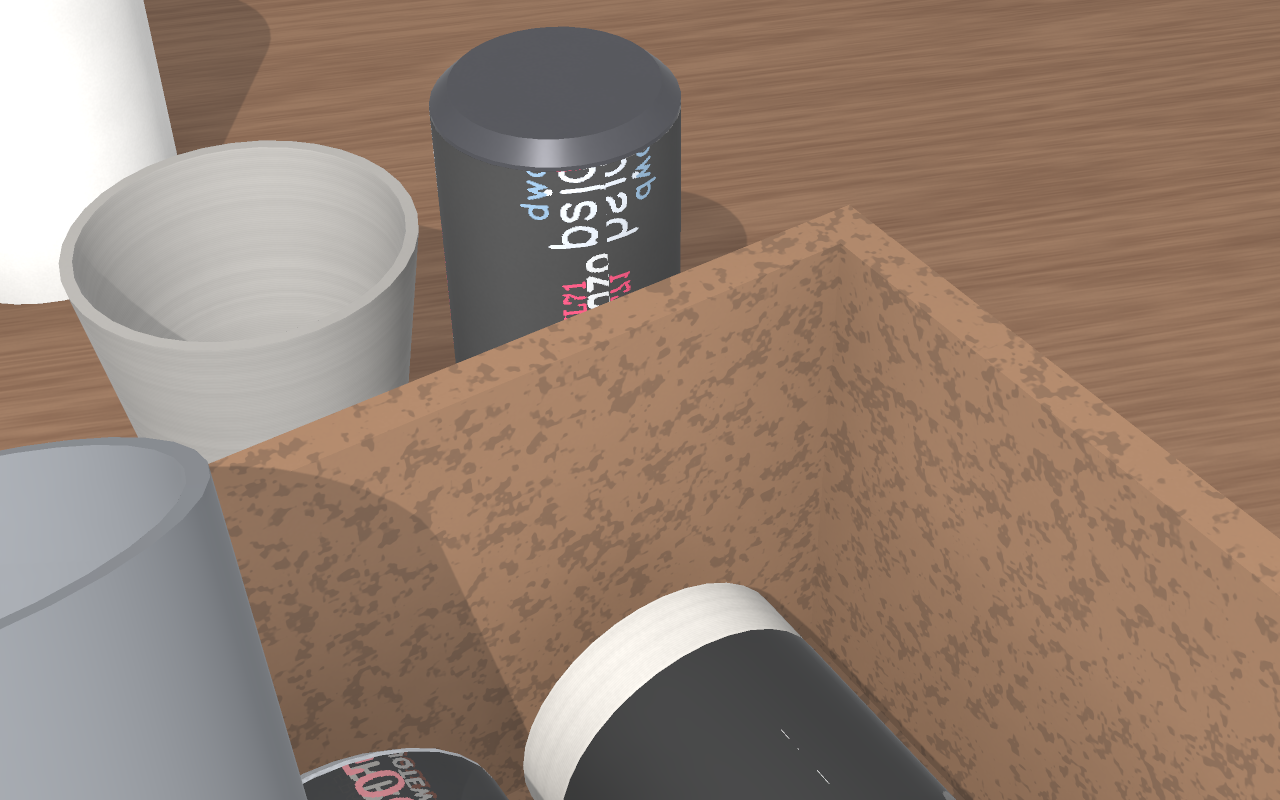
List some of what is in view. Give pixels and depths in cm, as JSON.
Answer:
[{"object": "cup", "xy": [244, 280], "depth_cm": 46.2}]

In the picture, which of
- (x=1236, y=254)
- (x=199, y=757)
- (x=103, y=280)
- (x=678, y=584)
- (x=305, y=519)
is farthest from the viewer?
(x=1236, y=254)

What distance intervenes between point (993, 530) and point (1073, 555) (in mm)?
22

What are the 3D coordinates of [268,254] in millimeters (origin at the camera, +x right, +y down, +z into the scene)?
(-96, -38, 460)

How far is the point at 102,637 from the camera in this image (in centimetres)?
19.2

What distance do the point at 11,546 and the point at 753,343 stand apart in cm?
15.2

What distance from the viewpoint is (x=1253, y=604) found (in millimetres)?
285

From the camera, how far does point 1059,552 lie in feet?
1.07

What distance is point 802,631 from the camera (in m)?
0.42

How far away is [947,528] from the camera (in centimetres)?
35.5

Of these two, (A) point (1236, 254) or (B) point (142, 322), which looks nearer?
(B) point (142, 322)

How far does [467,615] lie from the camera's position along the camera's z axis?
35.1 cm

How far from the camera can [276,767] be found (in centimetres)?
22.1

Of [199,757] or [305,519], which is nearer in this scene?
[199,757]

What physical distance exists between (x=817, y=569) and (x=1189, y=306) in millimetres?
181

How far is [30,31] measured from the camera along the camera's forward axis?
0.48m

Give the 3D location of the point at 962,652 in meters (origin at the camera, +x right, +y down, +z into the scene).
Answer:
(0.067, 0.052, 0.368)

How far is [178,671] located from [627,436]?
15.6 cm
